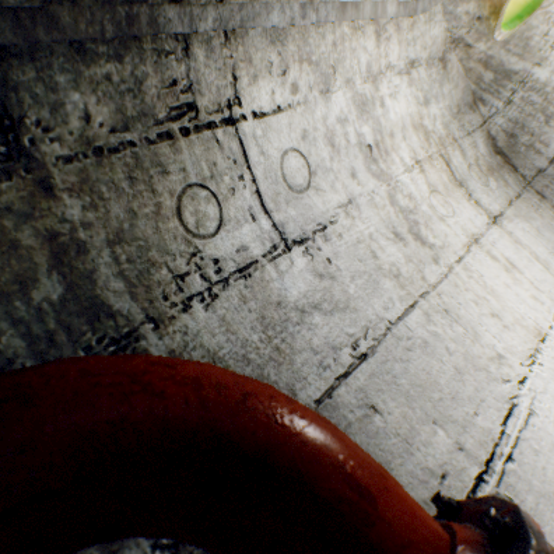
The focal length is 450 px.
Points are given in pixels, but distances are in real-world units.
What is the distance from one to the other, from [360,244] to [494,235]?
0.68 m

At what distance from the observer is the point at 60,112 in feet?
2.36

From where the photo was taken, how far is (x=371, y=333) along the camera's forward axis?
1094 millimetres

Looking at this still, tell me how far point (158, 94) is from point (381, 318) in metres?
0.73

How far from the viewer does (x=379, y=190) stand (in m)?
1.38

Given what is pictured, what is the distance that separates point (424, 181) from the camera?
1.57 m

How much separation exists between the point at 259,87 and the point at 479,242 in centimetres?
95

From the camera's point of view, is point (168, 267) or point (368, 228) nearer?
point (168, 267)

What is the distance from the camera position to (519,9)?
129cm

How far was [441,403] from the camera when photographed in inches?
41.8

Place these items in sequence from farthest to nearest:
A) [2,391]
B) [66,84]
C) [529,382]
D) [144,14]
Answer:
[529,382] > [144,14] > [66,84] > [2,391]

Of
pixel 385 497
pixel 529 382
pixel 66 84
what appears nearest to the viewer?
pixel 385 497

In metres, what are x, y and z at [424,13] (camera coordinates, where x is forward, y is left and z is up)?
(1.61, -0.52, 0.94)

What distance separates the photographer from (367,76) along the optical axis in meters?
1.43

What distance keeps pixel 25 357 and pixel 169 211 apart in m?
0.37

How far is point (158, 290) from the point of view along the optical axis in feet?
2.72

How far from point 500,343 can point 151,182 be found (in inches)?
40.6

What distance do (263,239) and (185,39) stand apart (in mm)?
442

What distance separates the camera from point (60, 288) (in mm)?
717

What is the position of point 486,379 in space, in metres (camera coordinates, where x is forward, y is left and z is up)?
(1.17, -0.53, -0.26)

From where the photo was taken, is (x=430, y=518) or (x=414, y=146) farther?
(x=414, y=146)

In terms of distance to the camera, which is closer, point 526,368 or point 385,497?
point 385,497

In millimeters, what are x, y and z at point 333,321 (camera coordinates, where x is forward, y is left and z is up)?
(1054, -130, -103)
